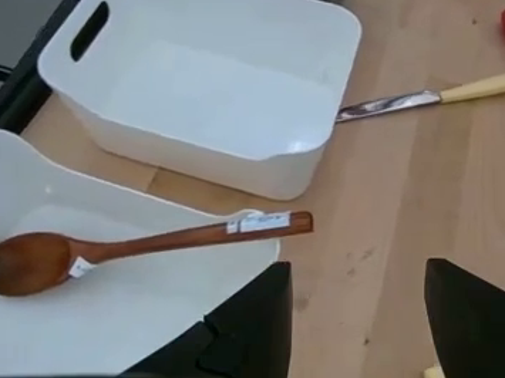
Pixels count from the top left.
Prompt: How much distance separates the camera from the wooden spoon at x=124, y=247? In inches, please. Number only.
Response: 10.8

Prompt: Tell me the sideways distance I'd have to cover to line up with the wooden spoon at x=124, y=247. In inches, please. Number only. Positive means right.
Response: -4.9

